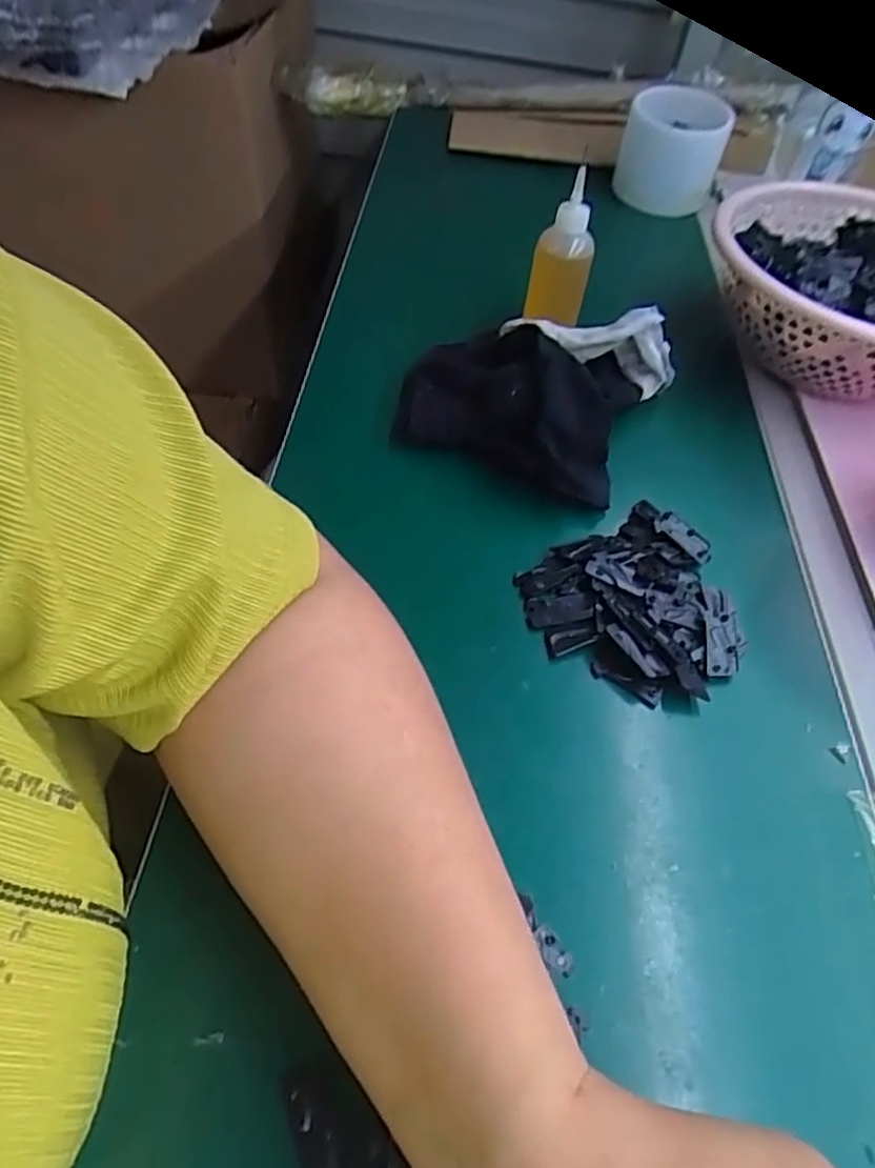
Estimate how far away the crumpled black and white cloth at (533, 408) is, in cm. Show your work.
Edges: (403, 382), (673, 382)
True size ≈ 16.3 cm
Apparent size = 673 - 403 = 270 px
Focal length ≈ 710 px
Distance from the camera = focal length × true size / apparent size = 710 × 16.3 / 270 = 42.9 cm
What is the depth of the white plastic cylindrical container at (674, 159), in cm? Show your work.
Edges: (692, 86), (649, 215)
True size ≈ 12.1 cm
Apparent size = √((692 - 649)² + (215 - 86)²) = 136 px
Distance from the camera = focal length × true size / apparent size = 710 × 12.1 / 136 = 63.2 cm
